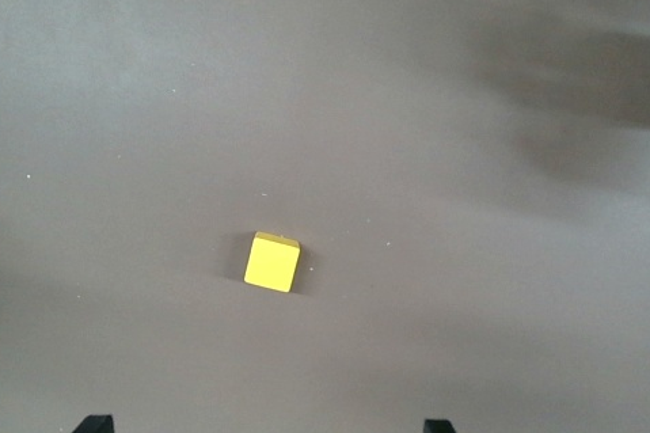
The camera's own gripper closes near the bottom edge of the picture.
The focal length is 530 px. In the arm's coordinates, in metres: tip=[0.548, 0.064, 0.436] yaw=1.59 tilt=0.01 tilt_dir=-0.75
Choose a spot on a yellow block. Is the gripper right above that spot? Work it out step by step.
Yellow block: pixel (273, 258)
Where the gripper would land: (298, 250)
Offset right in the picture ≈ -0.026 m
Offset up in the picture ≈ -0.007 m
Picture right, in the arm's axes = (cos(yaw), sin(yaw)) = (cos(1.59), sin(1.59)) = (-0.019, 1.000)
Picture up, in the arm's axes = (-sin(yaw), cos(yaw)) = (-1.000, -0.019)
Move = offset right × picture right + offset up × picture up = -0.026 × (-0.019, 1.000) + (-0.007) × (-1.000, -0.019) = (0.007, -0.026) m
New position = tip + move = (0.548, 0.064) + (0.007, -0.026) = (0.555, 0.038) m
Distance to move = √(0.007² + (-0.026)²) = 0.027 m
Lined up (within 0.02 m)? 0.027 ≥ 0.02, so no
